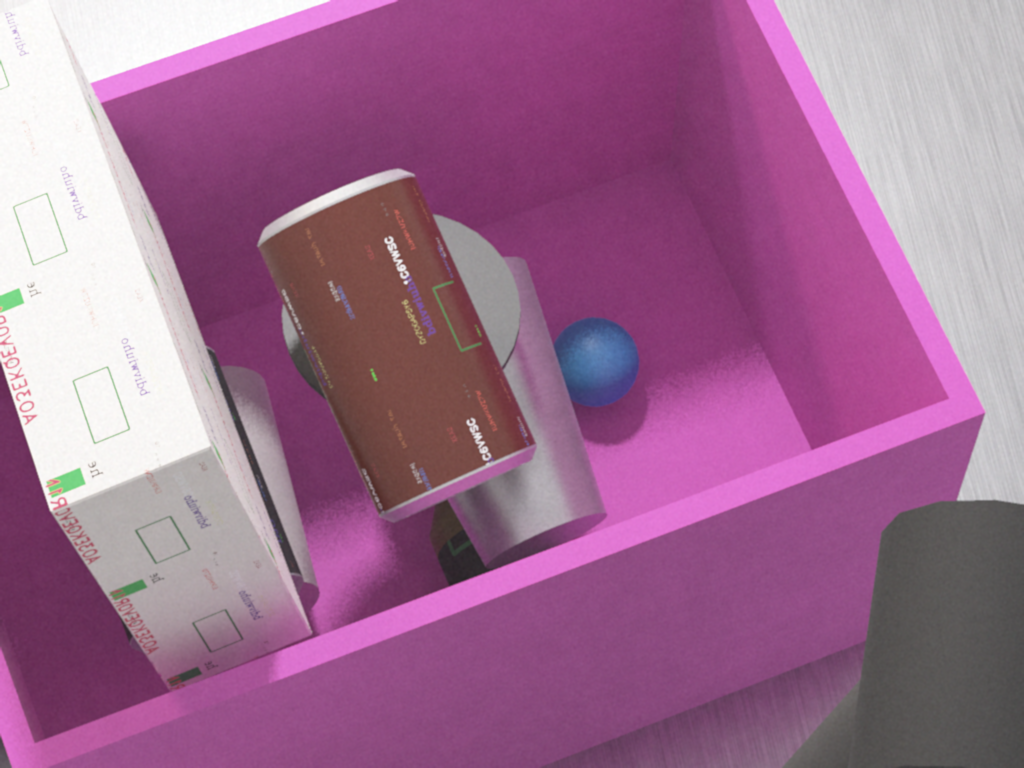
Q1. Can you see whether the point at [492, 174] or the box @ [123, 380] is farther from the camera?
A) the point at [492, 174]
B) the box @ [123, 380]
A1. A) the point at [492, 174]

Q2. Can you see whether the ball @ [597, 361] or the can @ [396, 343] is farther from the camera?
A) the can
B) the ball
A2. B) the ball

Q3. Can you see whether the point at [674, 269] or the point at [333, 234] is farther from the camera?
A) the point at [674, 269]
B) the point at [333, 234]
A3. A) the point at [674, 269]

Q4. Can you see whether the point at [386, 455] or the point at [330, 569] is farther from the camera?
A) the point at [386, 455]
B) the point at [330, 569]
A4. B) the point at [330, 569]

Q5. What's the z-distance of the point at [0, 377] from the camera?
A) 0.86 meters
B) 0.52 meters
C) 2.29 meters
D) 1.40 meters
A5. D) 1.40 meters

